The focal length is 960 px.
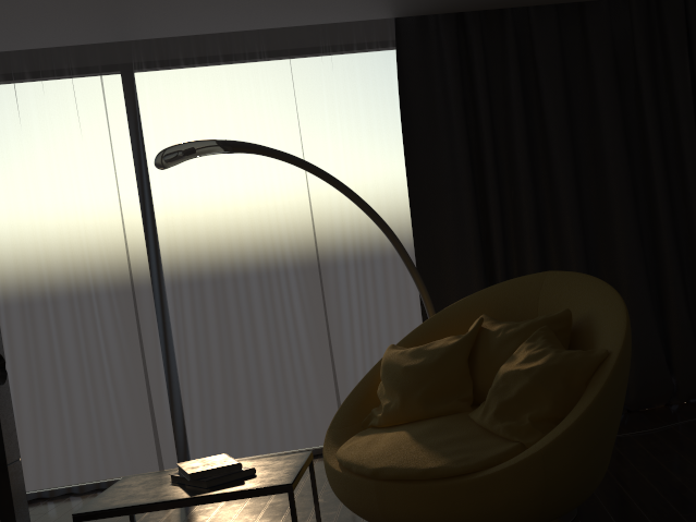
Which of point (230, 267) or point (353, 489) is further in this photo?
point (230, 267)

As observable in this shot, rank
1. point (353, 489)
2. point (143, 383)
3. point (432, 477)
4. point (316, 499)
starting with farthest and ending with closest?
point (143, 383)
point (353, 489)
point (432, 477)
point (316, 499)

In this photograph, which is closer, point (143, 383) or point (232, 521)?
point (232, 521)

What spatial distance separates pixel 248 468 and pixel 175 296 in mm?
3222

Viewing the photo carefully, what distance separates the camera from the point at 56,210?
6023 mm

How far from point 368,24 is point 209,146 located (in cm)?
202

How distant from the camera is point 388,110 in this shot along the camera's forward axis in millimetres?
6009

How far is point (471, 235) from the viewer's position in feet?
18.3

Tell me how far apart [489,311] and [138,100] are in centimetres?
265

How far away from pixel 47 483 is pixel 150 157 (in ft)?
6.60

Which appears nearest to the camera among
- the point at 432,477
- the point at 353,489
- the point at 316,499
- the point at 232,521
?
the point at 316,499

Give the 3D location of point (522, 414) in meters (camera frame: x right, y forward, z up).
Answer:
(0.65, 3.56, -0.58)

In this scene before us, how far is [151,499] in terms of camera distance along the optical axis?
2776mm

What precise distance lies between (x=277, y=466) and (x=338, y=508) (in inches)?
68.7

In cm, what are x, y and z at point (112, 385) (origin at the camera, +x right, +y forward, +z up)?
(-137, 594, -74)

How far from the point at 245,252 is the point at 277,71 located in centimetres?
111

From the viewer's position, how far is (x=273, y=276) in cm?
600

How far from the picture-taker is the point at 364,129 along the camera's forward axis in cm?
600

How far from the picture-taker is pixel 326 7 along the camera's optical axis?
203 inches

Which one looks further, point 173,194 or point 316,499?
point 173,194

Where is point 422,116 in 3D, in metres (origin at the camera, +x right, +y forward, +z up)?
(0.44, 5.67, 0.85)

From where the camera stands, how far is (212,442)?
19.6 ft

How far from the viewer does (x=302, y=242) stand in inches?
236
